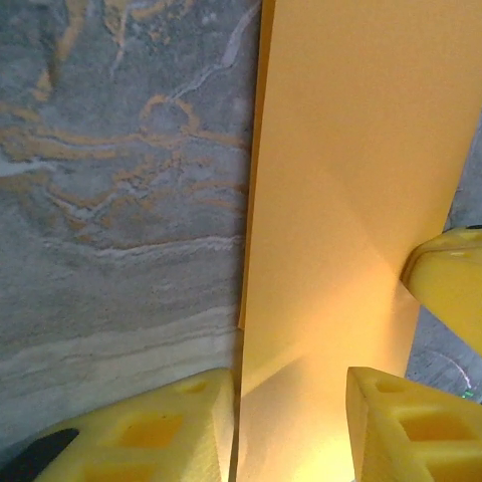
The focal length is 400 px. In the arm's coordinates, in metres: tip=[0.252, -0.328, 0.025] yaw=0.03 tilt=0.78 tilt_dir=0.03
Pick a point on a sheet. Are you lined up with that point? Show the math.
Sheet: at (358, 151)
Where the gripper would land if it went straight down: (263, 370)
Error right in the image ≈ 0.030 m
Error up in the image ≈ 0.050 m
Image right, in the arm's axes = (cos(yaw), sin(yaw)) = (cos(0.03), sin(0.03)) = (1.000, 0.030)
Image up, in the arm's axes = (-sin(yaw), cos(yaw)) = (-0.030, 1.000)
Move = error right × image right + error up × image up = 0.030 × (1.000, 0.030) + 0.050 × (-0.030, 1.000) = (0.028, 0.051) m
Goal = tip + move = (0.252, -0.328) + (0.028, 0.051) = (0.280, -0.277) m
Distance to move = √(0.028² + 0.051²) = 0.058 m
Lined up (within 0.02 m)? 0.058 ≥ 0.02, so no
